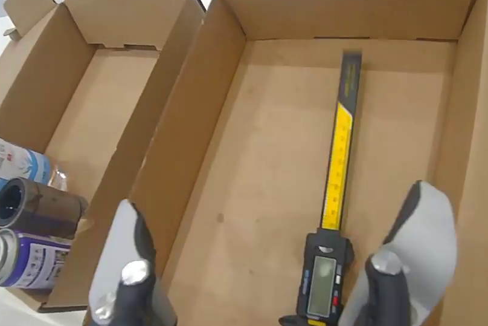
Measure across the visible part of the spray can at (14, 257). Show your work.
Actual span ~ 4.2 cm
Edges: (9, 287), (19, 232)
Span in the image = sqrt((19 - 9)**2 + (287 - 232)**2) = 56 px
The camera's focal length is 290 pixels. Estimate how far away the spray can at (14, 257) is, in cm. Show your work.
Depth = focal length * actual span / span in the image = 290 * 4.2 / 56 = 21.8 cm
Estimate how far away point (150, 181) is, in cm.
23.6
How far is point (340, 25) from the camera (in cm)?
25.8
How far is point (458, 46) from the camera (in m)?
0.228
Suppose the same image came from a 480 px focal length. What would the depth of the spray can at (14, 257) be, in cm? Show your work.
Depth = focal length * actual span / span in the image = 480 * 4.2 / 56 = 36.0 cm
